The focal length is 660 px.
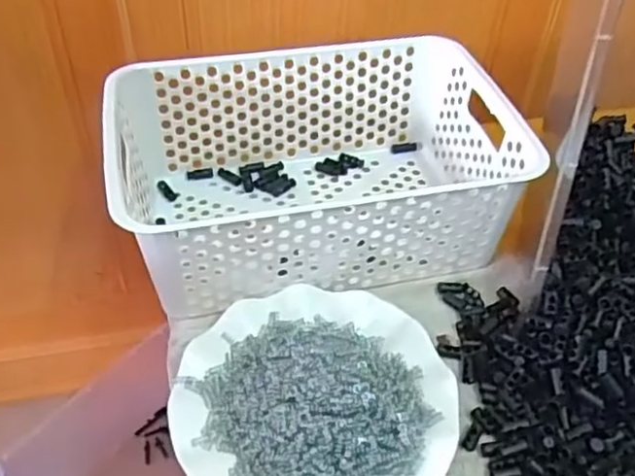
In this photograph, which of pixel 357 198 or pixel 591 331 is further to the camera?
pixel 357 198

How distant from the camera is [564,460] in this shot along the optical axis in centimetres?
41.6

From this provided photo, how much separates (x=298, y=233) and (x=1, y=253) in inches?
19.28

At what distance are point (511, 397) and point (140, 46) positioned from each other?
46.5 cm

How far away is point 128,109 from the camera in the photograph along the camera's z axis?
1.856ft

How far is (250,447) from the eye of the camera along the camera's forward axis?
0.411m

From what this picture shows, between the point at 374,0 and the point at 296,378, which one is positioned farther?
the point at 374,0

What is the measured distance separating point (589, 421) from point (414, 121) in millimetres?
322

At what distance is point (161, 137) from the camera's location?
592mm

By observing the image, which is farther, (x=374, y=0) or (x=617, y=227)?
(x=374, y=0)

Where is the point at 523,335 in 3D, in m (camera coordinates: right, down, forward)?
(0.146, 0.069, 0.469)

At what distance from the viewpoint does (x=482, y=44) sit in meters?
0.716

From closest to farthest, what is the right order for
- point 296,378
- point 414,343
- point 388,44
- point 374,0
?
point 296,378 < point 414,343 < point 388,44 < point 374,0

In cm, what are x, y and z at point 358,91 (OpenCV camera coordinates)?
(3.8, -13.5, 61.1)

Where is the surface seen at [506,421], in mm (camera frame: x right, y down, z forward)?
(125, 122, 441)

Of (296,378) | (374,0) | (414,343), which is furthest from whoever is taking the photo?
(374,0)

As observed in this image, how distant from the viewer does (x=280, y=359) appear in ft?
1.436

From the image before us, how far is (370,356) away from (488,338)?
0.092 meters

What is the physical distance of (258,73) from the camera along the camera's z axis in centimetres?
57.9

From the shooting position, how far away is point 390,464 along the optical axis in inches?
15.95

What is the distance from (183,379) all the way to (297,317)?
96 millimetres

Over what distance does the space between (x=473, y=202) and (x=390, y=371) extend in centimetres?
13.2

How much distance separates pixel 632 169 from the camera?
529 millimetres
